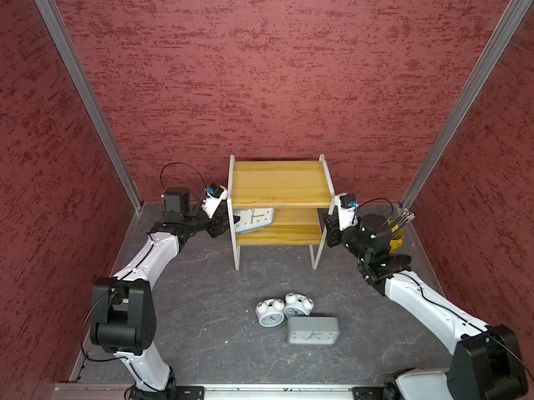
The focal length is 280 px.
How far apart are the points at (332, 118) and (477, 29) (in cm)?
43.2
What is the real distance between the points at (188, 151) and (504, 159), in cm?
99.7
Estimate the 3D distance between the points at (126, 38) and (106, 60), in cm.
10.0
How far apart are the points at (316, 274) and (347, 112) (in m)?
0.570
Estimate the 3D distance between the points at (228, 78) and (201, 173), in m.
0.400
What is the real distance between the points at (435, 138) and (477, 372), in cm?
87.4
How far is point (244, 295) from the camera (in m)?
0.961
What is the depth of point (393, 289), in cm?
58.0
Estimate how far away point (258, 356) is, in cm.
82.9
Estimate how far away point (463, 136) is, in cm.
93.2
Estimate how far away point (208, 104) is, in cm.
92.2
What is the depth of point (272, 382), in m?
0.792
